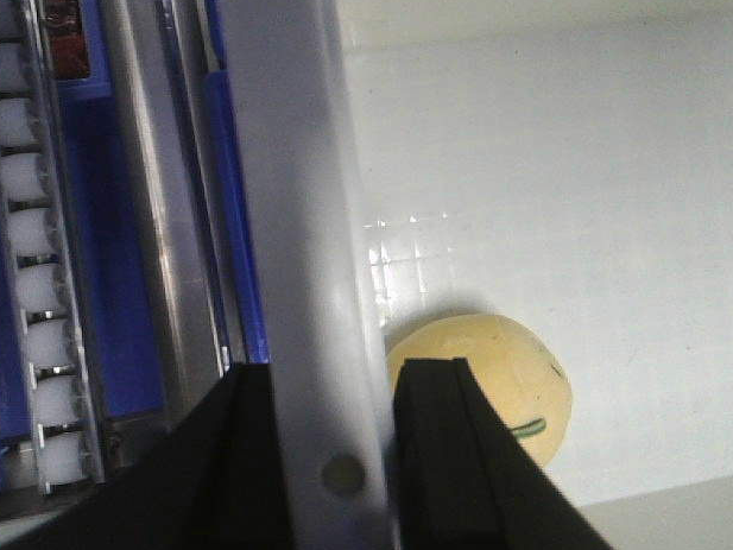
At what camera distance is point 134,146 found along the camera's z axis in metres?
0.343

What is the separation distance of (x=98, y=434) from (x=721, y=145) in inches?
15.45

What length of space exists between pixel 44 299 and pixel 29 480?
0.110 m

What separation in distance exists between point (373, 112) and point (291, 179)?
0.781 ft

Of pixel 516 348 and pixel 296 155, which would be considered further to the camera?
pixel 516 348

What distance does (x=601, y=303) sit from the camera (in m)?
0.324

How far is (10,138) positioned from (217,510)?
365 mm

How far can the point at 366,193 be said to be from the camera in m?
0.300

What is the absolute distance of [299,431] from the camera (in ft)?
0.238

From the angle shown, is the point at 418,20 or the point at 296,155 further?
the point at 418,20

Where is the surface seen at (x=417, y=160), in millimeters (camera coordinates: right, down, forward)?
(26, -59, 304)

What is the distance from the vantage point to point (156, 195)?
34.5 centimetres

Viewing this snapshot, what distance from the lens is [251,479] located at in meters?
0.080

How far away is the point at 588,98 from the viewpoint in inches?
12.46

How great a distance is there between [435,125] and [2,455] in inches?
12.49

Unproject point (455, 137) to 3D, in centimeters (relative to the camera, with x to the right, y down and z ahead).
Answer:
(4.6, -7.2, 30.6)

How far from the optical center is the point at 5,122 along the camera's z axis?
1.166 ft

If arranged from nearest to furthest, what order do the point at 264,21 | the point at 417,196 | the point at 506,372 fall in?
the point at 264,21
the point at 506,372
the point at 417,196

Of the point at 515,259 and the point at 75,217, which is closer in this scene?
the point at 515,259

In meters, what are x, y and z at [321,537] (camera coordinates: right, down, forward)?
(-0.006, 0.032, 0.073)

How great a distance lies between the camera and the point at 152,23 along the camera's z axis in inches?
13.55

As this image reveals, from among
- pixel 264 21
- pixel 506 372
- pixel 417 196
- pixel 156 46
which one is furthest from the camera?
pixel 156 46
